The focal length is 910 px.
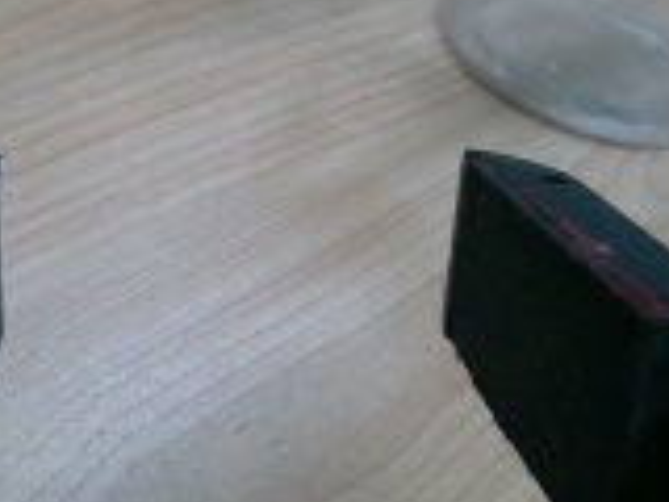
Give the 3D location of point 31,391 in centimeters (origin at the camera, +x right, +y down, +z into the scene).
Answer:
(-5.0, 2.3, 14.6)

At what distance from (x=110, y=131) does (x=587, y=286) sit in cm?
13.2

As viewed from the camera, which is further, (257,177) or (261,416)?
(257,177)

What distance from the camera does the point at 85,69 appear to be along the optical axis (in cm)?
20.3

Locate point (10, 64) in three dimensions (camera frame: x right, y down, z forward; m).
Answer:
(-0.074, -0.043, 0.197)

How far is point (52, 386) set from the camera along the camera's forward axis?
0.484ft

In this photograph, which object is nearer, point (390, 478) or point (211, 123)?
point (390, 478)

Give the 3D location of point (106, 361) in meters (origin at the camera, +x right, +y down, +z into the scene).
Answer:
(-0.039, 0.019, 0.154)

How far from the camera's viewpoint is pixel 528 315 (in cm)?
9.2

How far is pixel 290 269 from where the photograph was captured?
0.589 feet

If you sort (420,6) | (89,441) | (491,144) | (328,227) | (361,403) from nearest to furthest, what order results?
1. (89,441)
2. (361,403)
3. (328,227)
4. (491,144)
5. (420,6)

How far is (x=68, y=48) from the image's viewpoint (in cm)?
20.6

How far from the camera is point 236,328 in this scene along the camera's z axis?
0.166m

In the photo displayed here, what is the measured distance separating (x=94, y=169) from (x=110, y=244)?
0.020 metres

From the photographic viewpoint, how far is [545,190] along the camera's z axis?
0.096 m

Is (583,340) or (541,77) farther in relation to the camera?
(541,77)

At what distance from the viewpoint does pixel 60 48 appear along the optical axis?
0.674 feet

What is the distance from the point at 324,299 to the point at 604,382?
99 millimetres

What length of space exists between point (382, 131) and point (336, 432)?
82 mm

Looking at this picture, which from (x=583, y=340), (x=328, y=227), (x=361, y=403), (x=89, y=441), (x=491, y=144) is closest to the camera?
(x=583, y=340)

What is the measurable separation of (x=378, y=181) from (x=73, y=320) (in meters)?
0.077

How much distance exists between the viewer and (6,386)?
0.145 metres

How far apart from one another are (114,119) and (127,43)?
2.9cm
